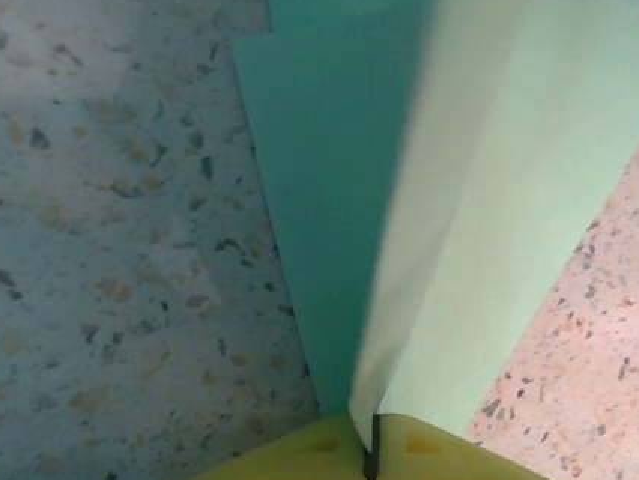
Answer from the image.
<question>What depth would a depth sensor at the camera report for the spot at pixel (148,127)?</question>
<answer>3.1 inches</answer>
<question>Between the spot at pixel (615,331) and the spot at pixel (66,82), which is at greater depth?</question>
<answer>The spot at pixel (615,331)</answer>
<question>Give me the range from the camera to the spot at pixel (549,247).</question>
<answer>4.2 inches</answer>
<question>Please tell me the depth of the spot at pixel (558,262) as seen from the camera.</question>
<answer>4.3 inches</answer>
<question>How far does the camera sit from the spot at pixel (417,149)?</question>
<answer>3.8 inches</answer>
